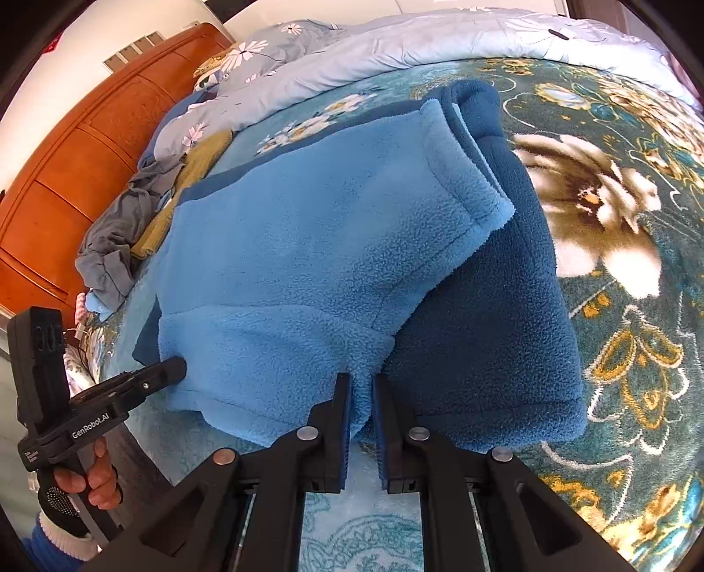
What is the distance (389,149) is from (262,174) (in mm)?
111

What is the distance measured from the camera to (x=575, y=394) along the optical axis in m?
0.078

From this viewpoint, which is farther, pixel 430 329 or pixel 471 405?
pixel 430 329

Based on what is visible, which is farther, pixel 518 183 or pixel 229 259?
pixel 229 259

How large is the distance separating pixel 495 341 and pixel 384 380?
0.163 ft

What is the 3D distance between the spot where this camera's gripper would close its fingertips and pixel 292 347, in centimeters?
3.8

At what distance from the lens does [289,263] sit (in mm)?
146

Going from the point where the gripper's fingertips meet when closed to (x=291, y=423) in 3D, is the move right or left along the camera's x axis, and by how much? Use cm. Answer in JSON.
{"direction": "left", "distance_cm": 3.4}

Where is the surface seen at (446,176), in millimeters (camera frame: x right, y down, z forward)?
(40, -60, 106)

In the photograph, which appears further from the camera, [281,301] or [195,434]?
[195,434]

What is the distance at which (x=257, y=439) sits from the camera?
130 millimetres

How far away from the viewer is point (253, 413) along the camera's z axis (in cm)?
13.5

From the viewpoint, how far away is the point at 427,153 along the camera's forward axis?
0.120 m

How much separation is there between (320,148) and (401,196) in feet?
0.306

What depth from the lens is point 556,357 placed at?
85 millimetres

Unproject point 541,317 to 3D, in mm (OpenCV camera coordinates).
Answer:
(76, 3, 93)

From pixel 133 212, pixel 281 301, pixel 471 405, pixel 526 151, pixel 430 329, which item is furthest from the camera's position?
pixel 133 212

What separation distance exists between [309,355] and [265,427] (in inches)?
1.90

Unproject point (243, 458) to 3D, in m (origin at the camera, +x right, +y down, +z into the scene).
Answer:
(-0.036, 0.046, 0.070)

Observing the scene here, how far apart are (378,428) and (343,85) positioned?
1.898ft

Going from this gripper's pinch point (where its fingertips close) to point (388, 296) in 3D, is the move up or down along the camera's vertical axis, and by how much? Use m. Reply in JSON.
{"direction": "up", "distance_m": 0.043}

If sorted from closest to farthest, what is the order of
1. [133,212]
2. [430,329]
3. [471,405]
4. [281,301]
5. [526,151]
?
[471,405] < [430,329] < [281,301] < [526,151] < [133,212]

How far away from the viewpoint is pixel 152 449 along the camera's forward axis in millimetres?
197

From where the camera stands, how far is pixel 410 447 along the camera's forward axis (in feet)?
0.246

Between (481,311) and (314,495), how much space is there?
13.5 cm

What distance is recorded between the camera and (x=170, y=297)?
0.638 feet

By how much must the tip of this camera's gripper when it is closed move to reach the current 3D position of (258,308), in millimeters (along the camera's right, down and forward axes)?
(-56, -38, 15)
